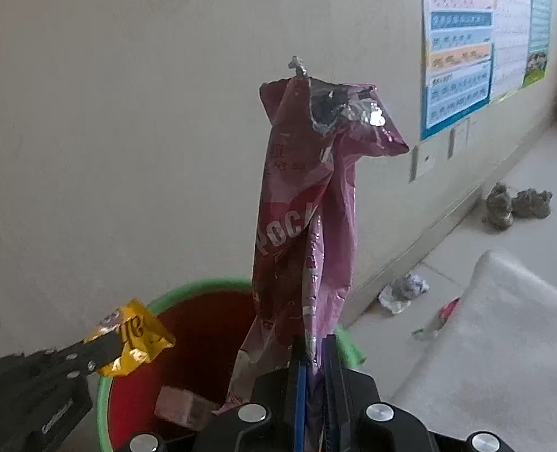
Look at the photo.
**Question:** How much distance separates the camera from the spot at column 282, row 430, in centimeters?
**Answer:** roughly 7.1 centimeters

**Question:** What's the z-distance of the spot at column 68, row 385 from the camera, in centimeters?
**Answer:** roughly 12.0 centimeters

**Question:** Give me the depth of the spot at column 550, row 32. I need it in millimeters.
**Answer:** roughly 1005 millimeters

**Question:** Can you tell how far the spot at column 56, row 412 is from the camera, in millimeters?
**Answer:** roughly 100 millimeters

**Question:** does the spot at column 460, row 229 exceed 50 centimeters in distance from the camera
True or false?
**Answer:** true

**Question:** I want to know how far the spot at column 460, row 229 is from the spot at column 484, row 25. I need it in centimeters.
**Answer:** roughly 64.8 centimeters

